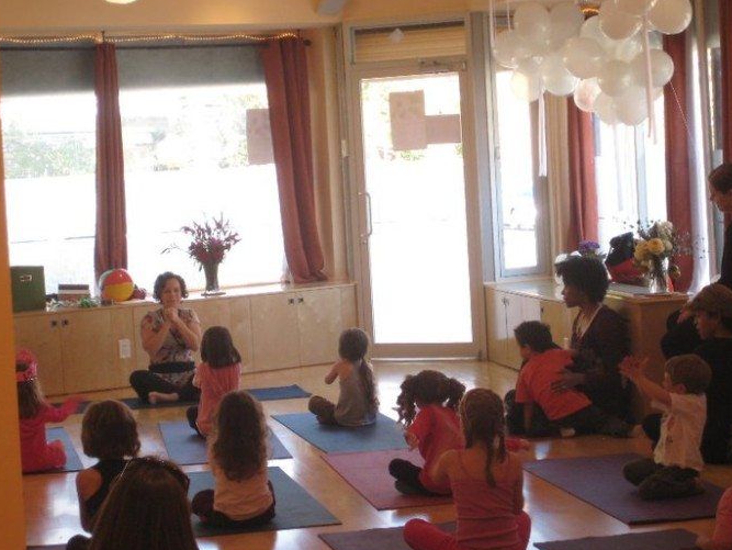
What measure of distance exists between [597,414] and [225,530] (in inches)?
96.9

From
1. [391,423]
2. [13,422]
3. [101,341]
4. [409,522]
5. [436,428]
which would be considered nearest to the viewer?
[13,422]

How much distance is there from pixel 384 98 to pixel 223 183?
1.54 meters

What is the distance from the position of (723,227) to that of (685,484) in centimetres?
334

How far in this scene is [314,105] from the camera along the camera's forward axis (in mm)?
9638

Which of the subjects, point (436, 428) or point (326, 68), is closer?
point (436, 428)

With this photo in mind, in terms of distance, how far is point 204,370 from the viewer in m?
6.75

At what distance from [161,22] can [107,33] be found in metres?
0.48

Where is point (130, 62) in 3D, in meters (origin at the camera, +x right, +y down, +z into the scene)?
(-1.88, -1.70, 9.25)

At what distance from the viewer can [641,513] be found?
4.90 meters

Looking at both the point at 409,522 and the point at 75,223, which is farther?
the point at 75,223

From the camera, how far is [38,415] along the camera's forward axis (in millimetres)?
6221

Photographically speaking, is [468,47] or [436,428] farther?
[468,47]

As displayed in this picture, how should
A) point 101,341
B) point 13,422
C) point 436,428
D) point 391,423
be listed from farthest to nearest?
point 101,341, point 391,423, point 436,428, point 13,422

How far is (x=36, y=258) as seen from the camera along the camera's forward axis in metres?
9.16

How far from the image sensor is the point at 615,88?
6332 mm

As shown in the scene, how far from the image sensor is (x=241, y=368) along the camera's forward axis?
29.7 ft

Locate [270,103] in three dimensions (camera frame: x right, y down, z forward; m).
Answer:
(-0.78, -1.40, 9.46)

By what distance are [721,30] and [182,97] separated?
426 cm

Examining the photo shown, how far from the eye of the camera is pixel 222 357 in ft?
21.9

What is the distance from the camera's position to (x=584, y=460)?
5903 mm

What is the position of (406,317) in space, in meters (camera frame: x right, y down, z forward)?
(0.33, 0.35, 9.44)

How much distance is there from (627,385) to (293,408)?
2.25 meters
